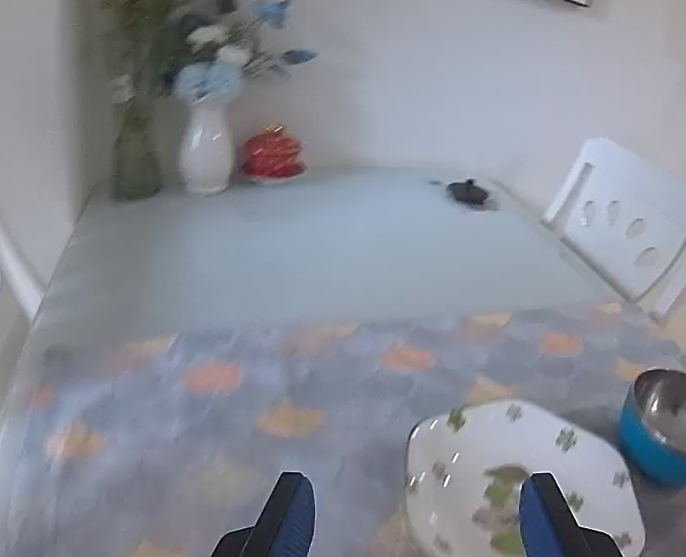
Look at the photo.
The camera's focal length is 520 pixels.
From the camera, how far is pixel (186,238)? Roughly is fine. The camera is separated from pixel (186,238) by 71 centimetres.
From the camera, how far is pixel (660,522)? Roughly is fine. The camera is separated from pixel (660,522) by 34 centimetres.
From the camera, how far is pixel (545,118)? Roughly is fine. The camera is separated from pixel (545,118) by 104 centimetres.
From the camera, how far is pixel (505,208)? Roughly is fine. The camera is separated from pixel (505,208) by 93 centimetres.
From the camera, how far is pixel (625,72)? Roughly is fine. The camera is separated from pixel (625,72) by 101 centimetres.
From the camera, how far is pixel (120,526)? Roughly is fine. The camera is separated from pixel (120,526) by 32 centimetres.
